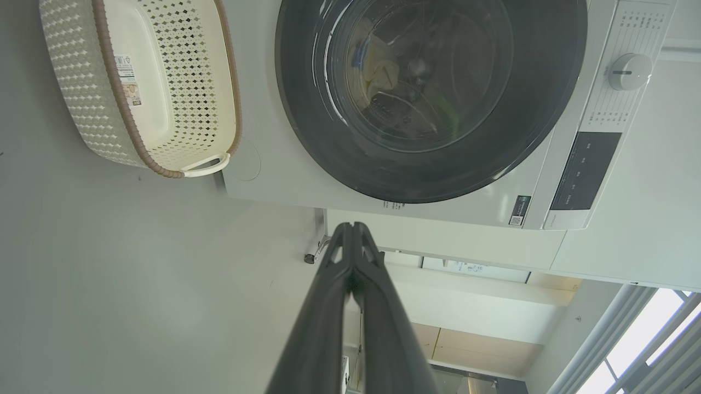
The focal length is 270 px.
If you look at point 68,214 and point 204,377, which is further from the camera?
point 204,377

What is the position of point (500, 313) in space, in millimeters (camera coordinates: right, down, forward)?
(2000, 1620, 3466)

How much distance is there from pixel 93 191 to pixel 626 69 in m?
0.810

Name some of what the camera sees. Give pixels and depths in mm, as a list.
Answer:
- machine (564,164): 448 mm

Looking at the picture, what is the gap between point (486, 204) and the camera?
503 mm

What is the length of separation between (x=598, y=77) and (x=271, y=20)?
20.92 inches

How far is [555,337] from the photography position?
10.771 ft

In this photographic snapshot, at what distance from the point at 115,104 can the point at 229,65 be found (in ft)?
0.721

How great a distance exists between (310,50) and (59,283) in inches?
20.17

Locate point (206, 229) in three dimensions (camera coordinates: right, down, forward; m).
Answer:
(-0.338, 0.092, 0.631)

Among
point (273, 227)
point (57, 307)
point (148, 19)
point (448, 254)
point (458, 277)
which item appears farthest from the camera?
point (458, 277)

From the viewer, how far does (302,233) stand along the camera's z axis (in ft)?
4.203

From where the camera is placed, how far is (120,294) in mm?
431

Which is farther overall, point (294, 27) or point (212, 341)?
point (212, 341)

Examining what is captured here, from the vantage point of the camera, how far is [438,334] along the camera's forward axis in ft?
12.799

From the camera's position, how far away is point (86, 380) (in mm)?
381

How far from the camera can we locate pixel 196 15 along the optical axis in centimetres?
42.4

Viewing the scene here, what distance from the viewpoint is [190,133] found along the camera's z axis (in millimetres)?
492
